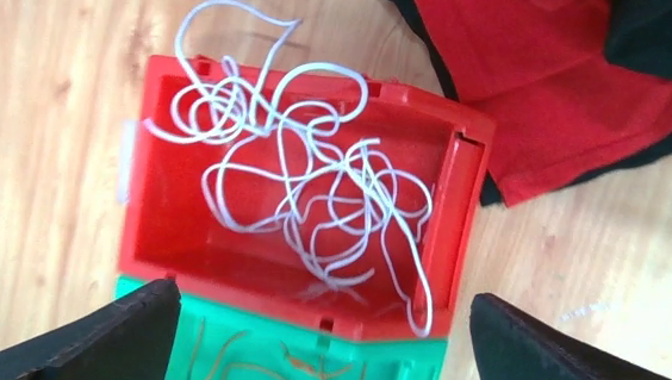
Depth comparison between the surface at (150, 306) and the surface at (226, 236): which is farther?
The surface at (226, 236), I'd say.
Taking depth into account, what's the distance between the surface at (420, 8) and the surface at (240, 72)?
It comes to 103 millimetres.
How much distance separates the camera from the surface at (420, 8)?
It's roughly 284 millimetres from the lens.
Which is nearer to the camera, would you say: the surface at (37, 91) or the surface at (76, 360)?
The surface at (76, 360) is closer to the camera.
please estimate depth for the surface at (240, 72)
Close to 259 millimetres.
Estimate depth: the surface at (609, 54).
That's 226 millimetres.
